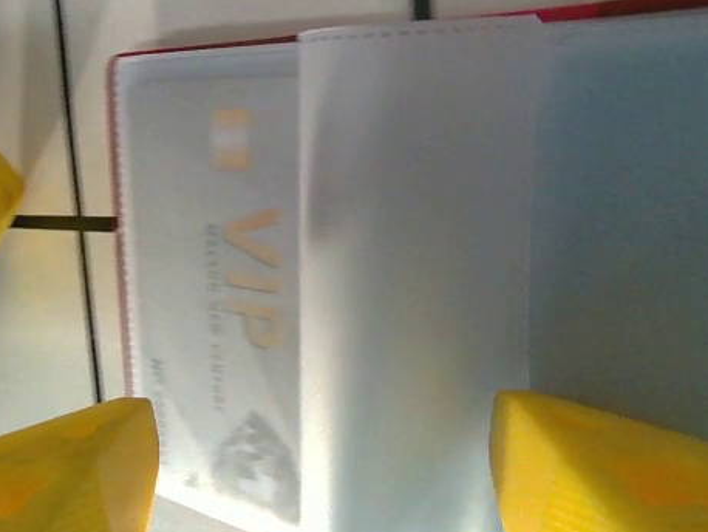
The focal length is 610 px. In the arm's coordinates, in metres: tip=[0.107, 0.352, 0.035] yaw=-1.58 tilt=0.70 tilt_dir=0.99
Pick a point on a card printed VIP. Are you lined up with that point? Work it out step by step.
Card printed VIP: at (231, 322)
Where the gripper would land if lowered vertically: (351, 407)
Error right in the picture ≈ -0.029 m
Error up in the picture ≈ 0.009 m
Picture right, in the arm's axes = (cos(yaw), sin(yaw)) = (cos(-1.58), sin(-1.58)) = (-0.009, -1.000)
Picture up, in the arm's axes = (-sin(yaw), cos(yaw)) = (1.000, -0.009)
Move = error right · picture right + error up · picture up = -0.029 · (-0.009, -1.000) + 0.009 · (1.000, -0.009) = (0.009, 0.029) m
Goal = tip + move = (0.107, 0.352) + (0.009, 0.029) = (0.116, 0.381) m
Length of the move = √(0.009² + 0.029²) = 0.030 m
Lined up (within 0.02 m)? 0.030 ≥ 0.02, so no
